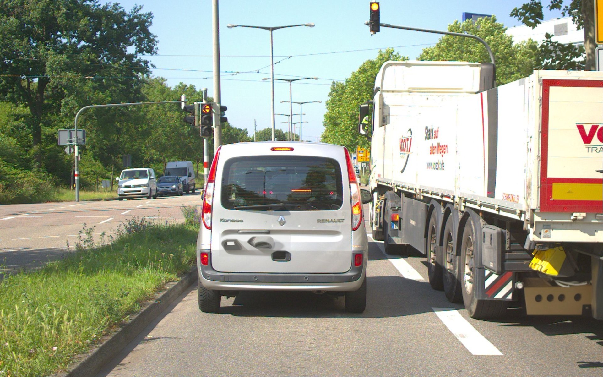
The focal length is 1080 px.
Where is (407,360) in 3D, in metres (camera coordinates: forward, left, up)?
(8.67, -0.87, -1.40)

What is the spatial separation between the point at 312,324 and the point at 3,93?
71.4m

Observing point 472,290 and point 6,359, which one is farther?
point 472,290

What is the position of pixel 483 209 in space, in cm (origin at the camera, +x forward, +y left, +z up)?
(1038, -177, -24)

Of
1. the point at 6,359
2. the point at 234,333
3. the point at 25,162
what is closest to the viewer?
the point at 6,359

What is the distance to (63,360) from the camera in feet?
24.0

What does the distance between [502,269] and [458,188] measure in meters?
2.47

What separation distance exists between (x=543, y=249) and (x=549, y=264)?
1048 millimetres

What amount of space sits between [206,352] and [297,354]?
2.47 feet

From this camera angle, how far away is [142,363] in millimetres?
8387

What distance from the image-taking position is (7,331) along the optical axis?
832 cm

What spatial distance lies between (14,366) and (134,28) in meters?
74.1

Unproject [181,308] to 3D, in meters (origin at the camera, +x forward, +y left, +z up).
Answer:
(11.59, 1.27, -1.33)

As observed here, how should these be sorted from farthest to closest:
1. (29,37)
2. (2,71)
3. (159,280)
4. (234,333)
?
(2,71) → (29,37) → (159,280) → (234,333)

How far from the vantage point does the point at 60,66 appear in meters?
72.1

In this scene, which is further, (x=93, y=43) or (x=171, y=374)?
(x=93, y=43)

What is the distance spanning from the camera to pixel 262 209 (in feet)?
35.0

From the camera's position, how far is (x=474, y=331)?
33.2 feet

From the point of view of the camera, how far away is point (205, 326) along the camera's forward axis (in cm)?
1036

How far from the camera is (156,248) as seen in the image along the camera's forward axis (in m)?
15.5

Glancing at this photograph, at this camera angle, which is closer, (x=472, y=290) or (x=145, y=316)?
(x=145, y=316)

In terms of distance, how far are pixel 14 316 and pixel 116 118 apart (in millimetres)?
66801

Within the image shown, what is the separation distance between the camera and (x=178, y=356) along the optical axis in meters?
8.69
